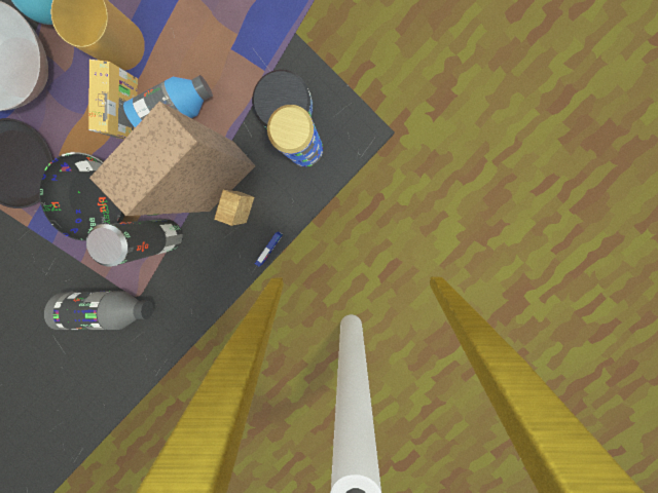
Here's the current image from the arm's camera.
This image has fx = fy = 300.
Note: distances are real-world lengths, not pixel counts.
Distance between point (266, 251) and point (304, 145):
19.3cm
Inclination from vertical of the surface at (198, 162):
0°
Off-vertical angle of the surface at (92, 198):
90°
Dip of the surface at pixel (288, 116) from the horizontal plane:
0°
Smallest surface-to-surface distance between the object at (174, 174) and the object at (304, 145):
5.7cm
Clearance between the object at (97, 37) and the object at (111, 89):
0.8cm
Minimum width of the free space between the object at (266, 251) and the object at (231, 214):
5.1cm
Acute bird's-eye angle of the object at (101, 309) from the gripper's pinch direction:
1°
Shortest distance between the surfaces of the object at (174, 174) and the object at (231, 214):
0.9cm
